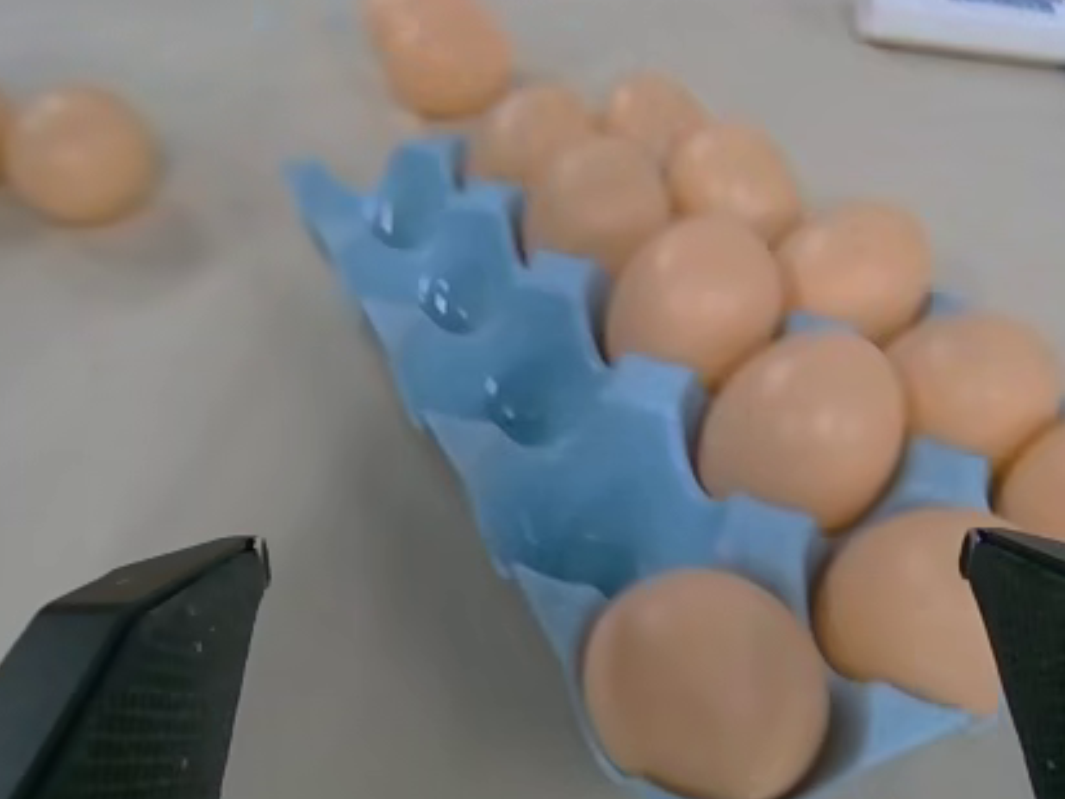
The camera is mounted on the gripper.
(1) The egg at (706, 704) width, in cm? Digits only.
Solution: 4.4
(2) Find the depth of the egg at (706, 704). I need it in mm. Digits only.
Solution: 176
